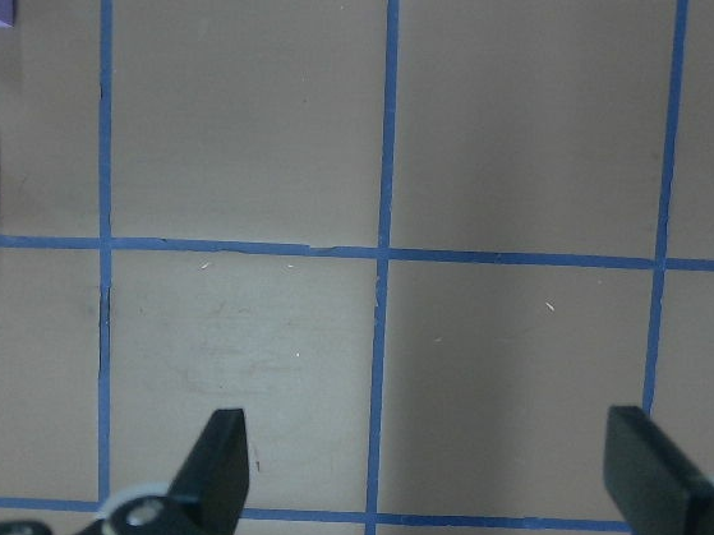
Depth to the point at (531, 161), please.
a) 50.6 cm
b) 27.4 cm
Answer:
a)
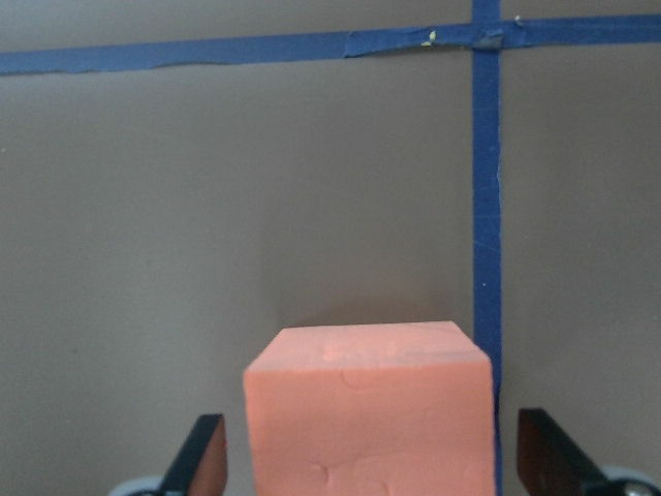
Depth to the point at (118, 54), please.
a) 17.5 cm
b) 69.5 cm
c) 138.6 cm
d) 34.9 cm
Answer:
a)
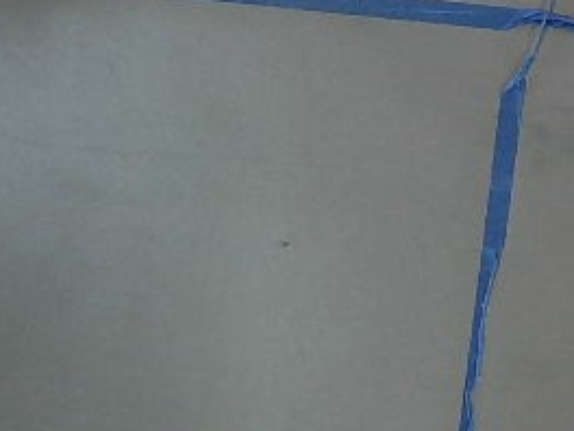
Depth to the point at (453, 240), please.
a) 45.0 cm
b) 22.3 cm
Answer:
a)
